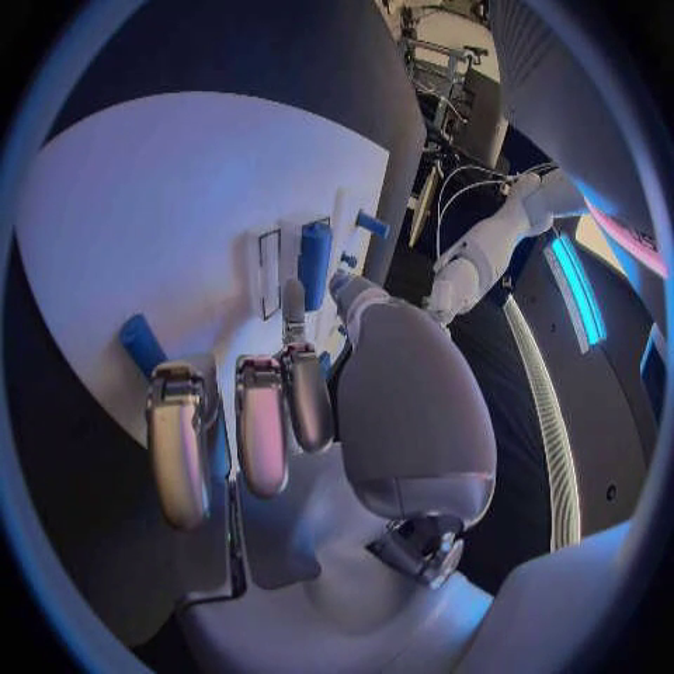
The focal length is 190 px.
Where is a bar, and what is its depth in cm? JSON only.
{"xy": [313, 260], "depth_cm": 14.1}
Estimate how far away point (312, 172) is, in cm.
13.1
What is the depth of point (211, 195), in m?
0.075
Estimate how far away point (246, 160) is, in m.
0.082
